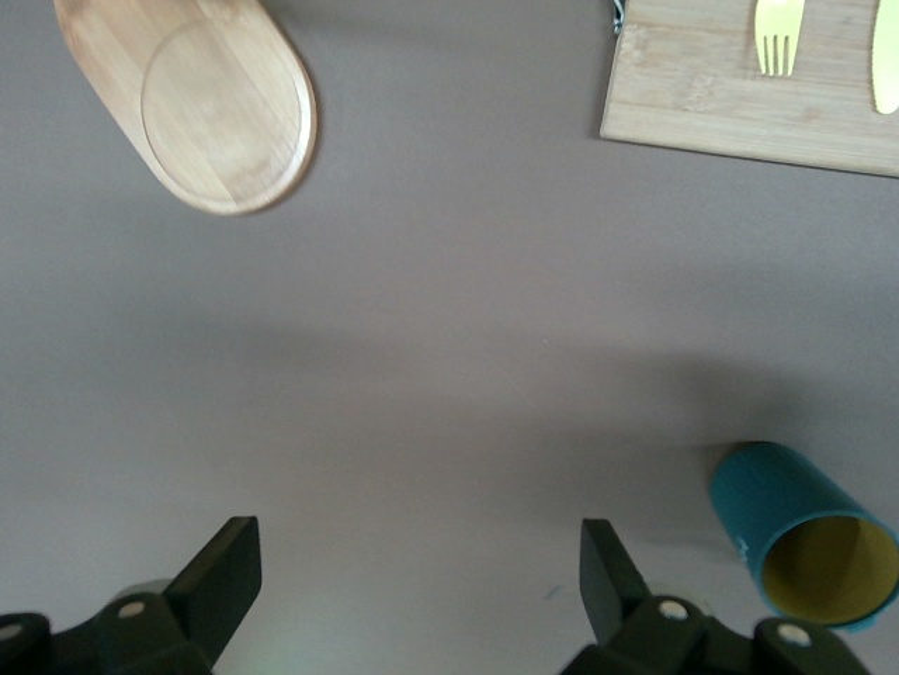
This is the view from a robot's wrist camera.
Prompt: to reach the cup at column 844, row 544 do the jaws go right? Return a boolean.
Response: true

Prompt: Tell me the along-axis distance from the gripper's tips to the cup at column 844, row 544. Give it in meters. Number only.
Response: 0.19

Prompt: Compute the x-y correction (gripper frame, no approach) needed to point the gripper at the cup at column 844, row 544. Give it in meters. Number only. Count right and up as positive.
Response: [0.27, -0.09]

